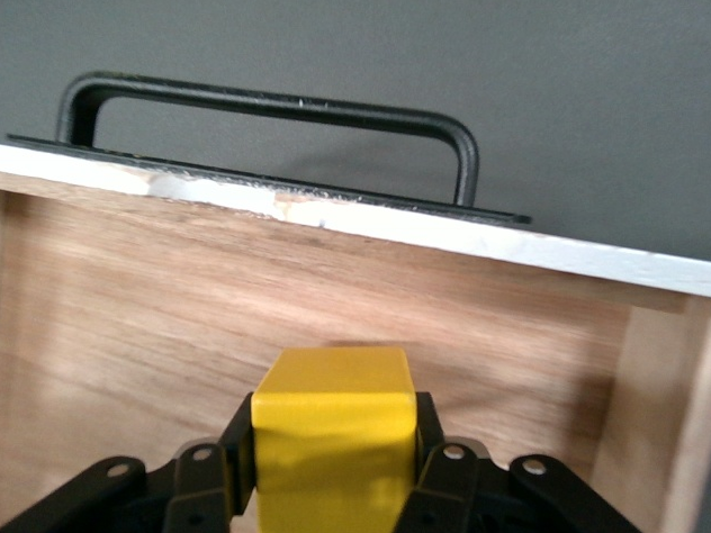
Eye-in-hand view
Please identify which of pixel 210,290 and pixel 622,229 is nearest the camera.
pixel 210,290
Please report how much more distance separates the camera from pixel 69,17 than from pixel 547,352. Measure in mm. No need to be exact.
~128 millimetres
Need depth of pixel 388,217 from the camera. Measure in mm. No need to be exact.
~119 millimetres
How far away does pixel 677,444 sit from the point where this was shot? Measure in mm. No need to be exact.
~136 millimetres
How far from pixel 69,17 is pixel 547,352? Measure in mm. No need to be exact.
~379 millimetres
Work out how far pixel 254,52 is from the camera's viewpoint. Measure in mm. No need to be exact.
~291 millimetres
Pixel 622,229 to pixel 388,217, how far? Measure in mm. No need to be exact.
~221 millimetres
